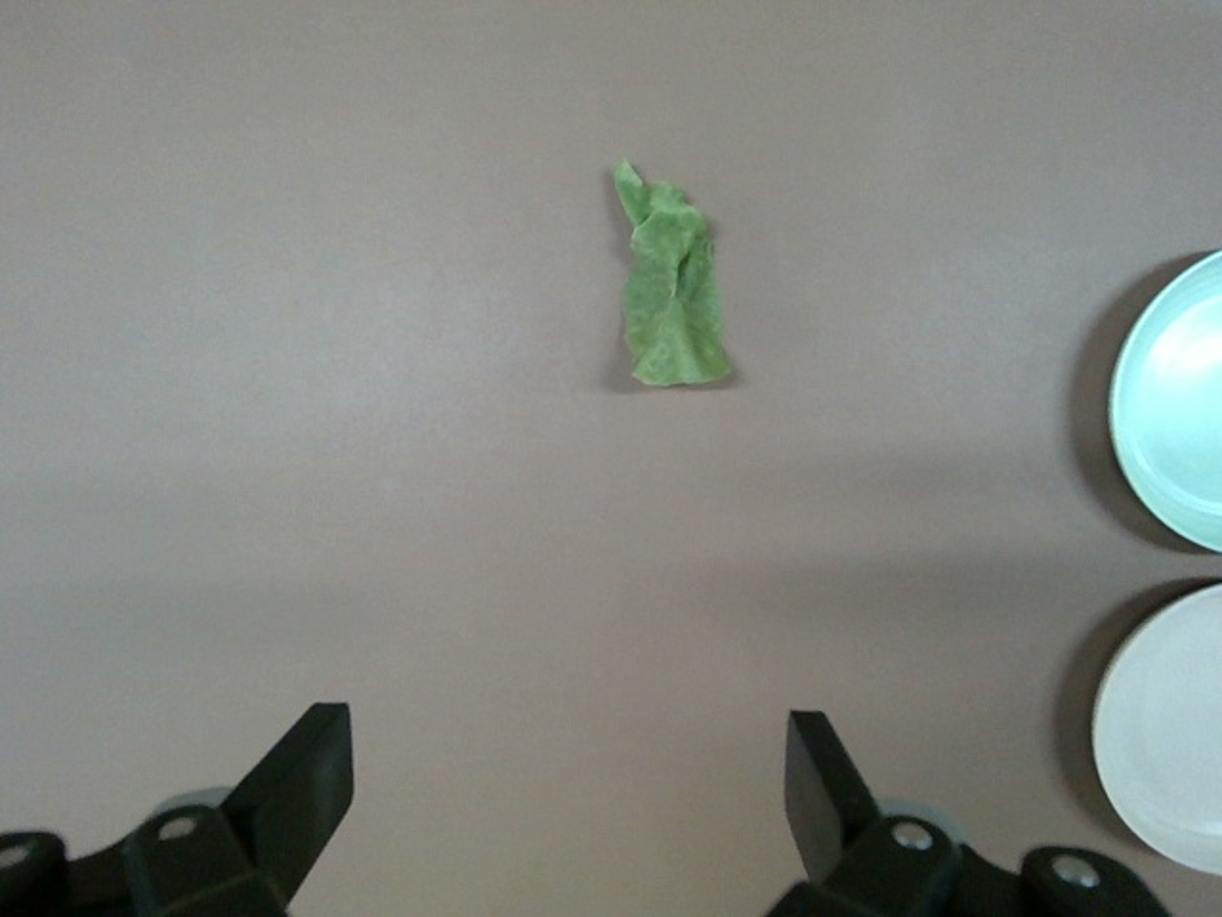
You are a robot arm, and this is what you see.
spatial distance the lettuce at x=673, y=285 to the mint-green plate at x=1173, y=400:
333 millimetres
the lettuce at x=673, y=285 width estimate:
55 millimetres
